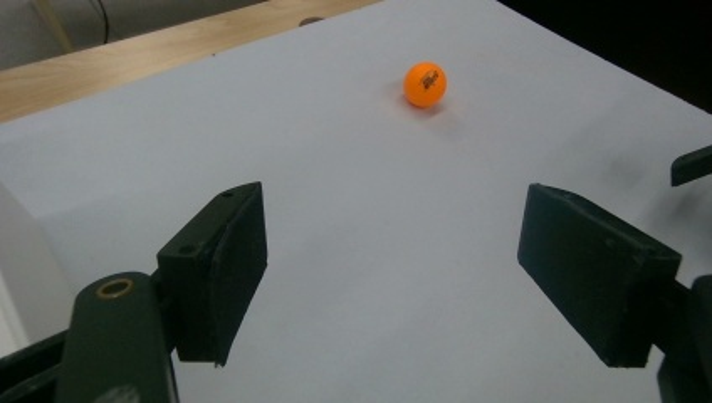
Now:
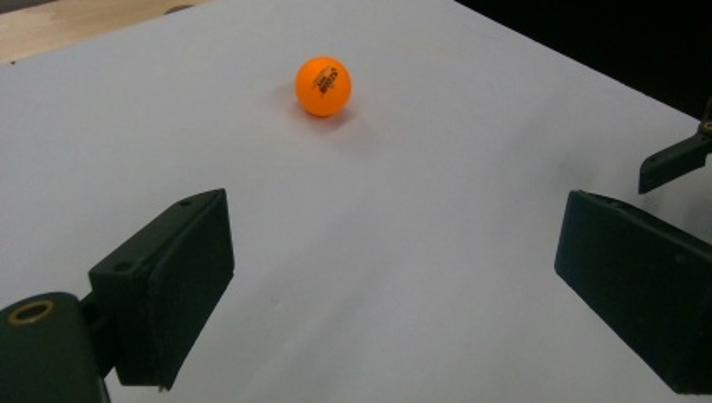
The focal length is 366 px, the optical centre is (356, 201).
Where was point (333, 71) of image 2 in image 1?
[435, 73]
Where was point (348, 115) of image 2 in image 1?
[441, 107]
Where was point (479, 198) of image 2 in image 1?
[539, 178]
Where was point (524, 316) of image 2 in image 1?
hidden
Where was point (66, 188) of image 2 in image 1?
[253, 138]
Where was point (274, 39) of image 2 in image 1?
[384, 47]
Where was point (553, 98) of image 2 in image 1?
[614, 108]
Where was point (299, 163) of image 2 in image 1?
[404, 138]
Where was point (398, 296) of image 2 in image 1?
[472, 233]
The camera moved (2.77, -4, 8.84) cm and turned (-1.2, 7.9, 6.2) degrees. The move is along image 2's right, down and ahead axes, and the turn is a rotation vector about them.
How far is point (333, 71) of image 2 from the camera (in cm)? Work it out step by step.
In image 1: (435, 73)
Lens distortion: small
With the camera's turn undone = (435, 73) rotated by (1.2, -7.9, -6.2) degrees = (369, 62)
Parallax in x = 369 - 333 = 36 px
Pixels from centre = 369 - 356 = 13 px
Depth = (focal length × move right - pixels from centre × move ahead) / parallax = (366 × 2.77 - 13 × 8.84) / 36 = (1013.82 - 114.92) / 36 = 898.9 / 36 = 25.0 cm
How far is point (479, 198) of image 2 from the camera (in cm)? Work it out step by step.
In image 1: (539, 178)
Lens distortion: small
With the camera's turn undone = (539, 178) rotated by (1.2, -7.9, -6.2) degrees = (476, 156)
Parallax in y = 156 - 198 = -42 px
Pixels from centre = 156 - 201 = -45 px
Depth = (focal length × move down - pixels from centre × move ahead) / parallax = (366 × (-4) - (-45) × 8.84) / (-42) = (-1464 - (-397.8)) / (-42) = -1066.2 / (-42) = 25.4 cm
